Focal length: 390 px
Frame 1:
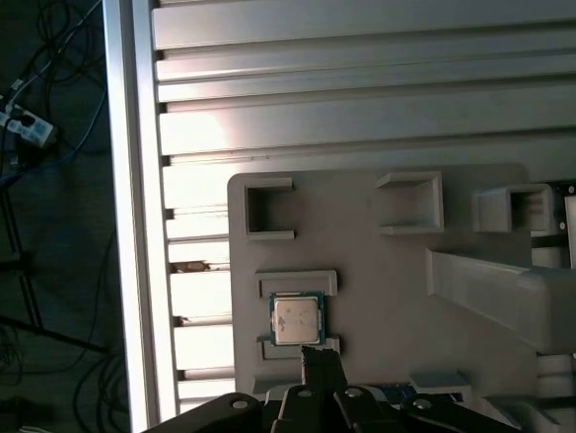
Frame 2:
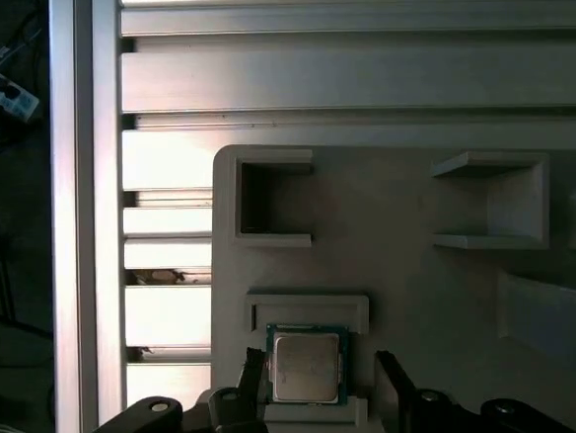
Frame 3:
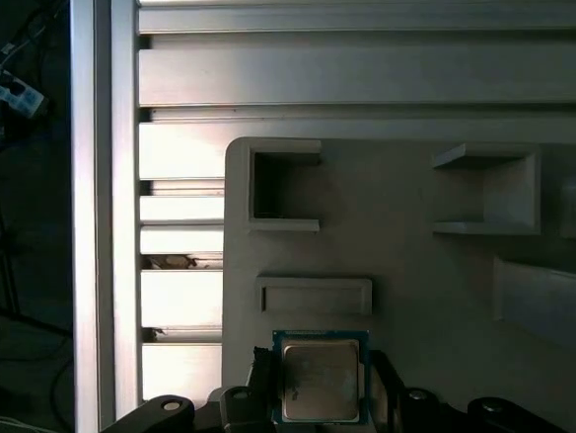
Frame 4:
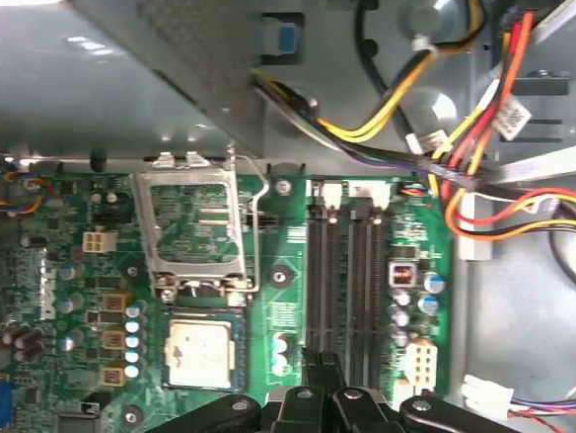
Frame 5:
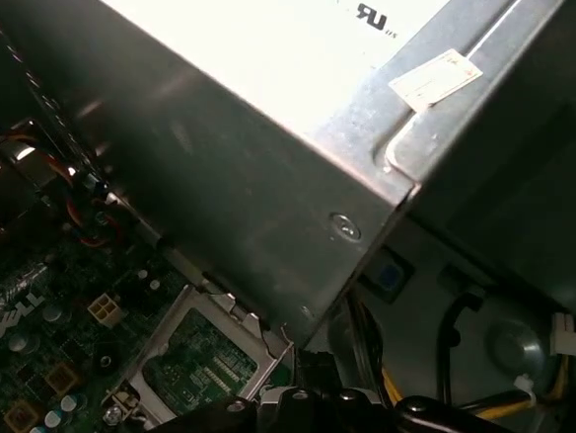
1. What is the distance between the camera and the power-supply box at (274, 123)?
approximately 5.7 centimetres
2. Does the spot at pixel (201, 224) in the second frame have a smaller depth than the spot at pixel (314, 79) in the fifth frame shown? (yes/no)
no
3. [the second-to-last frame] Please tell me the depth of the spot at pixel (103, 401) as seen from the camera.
approximately 19.9 centimetres
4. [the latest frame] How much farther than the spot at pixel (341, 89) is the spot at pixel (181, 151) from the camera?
approximately 3.5 centimetres
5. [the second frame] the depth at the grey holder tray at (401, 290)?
approximately 19.0 centimetres
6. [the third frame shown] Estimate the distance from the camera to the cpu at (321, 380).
approximately 14.6 centimetres
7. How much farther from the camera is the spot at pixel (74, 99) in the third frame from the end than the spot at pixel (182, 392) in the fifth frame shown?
4.6 centimetres
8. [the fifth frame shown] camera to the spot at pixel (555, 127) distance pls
approximately 12.9 centimetres
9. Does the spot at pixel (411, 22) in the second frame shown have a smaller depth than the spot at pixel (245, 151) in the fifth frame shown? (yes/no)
no
